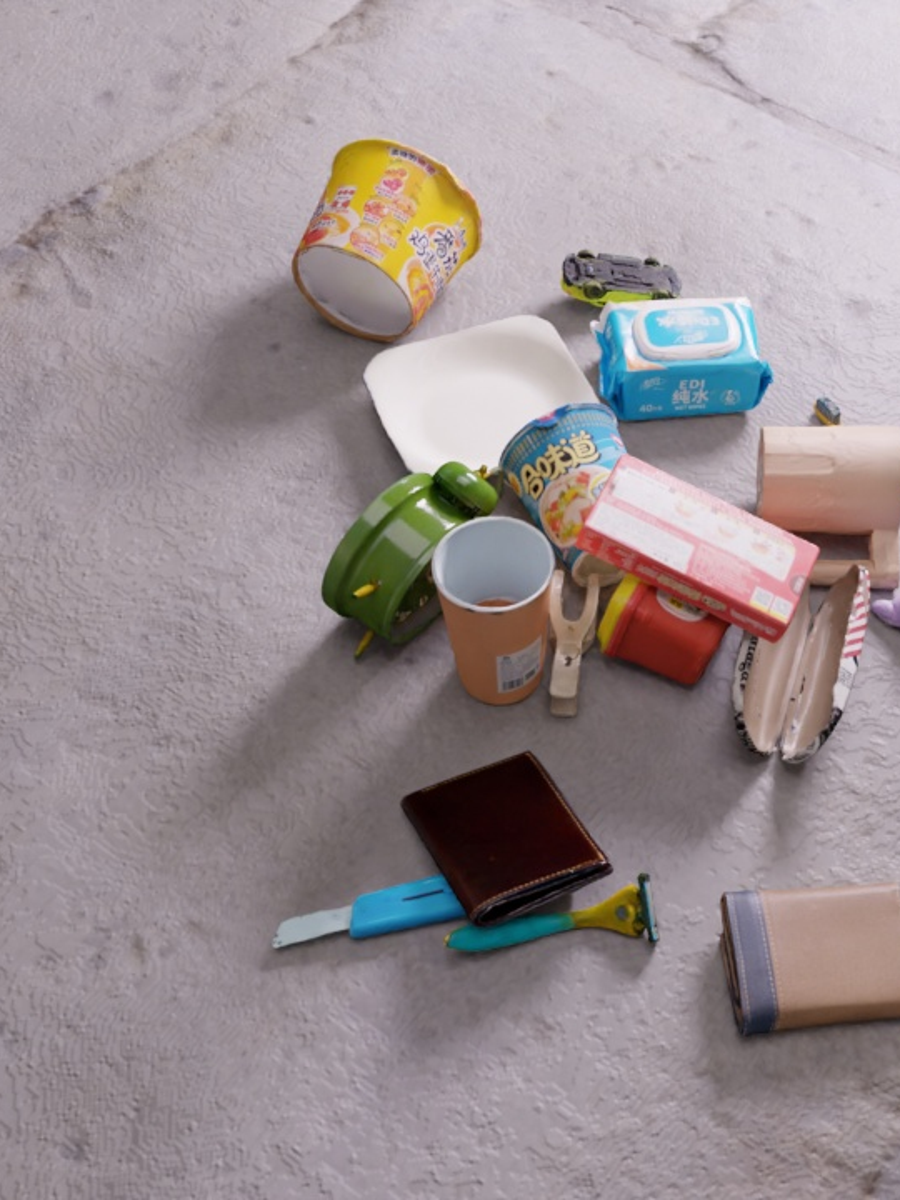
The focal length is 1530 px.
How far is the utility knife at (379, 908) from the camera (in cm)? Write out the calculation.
Edge pixels: (275, 935), (455, 894)
True size parallel to the image plane ≈ 11.5 cm
Size in pixels = √((455 - 275)² + (935 - 894)²) = 185 px
Depth = focal length · true size / size in pixels = 1530 · 11.5 / 185 = 95.1 cm
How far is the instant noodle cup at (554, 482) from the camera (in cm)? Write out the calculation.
Edge pixels: (579, 402), (579, 586)
True size parallel to the image plane ≈ 13.4 cm
Size in pixels = 586 - 402 = 184 px
Depth = focal length · true size / size in pixels = 1530 · 13.4 / 184 = 111.4 cm
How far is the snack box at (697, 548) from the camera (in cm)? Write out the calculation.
Edge pixels: (596, 497), (801, 600)
True size parallel to the image plane ≈ 15.5 cm
Size in pixels = √((801 - 596)² + (600 - 497)²) = 229 px
Depth = focal length · true size / size in pixels = 1530 · 15.5 / 229 = 103.6 cm
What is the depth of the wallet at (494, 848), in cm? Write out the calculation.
Edge pixels: (468, 770), (547, 903)
True size parallel to the image plane ≈ 9.7 cm
Size in pixels = √((547 - 468)² + (903 - 770)²) = 155 px
Depth = focal length · true size / size in pixels = 1530 · 9.7 / 155 = 95.7 cm
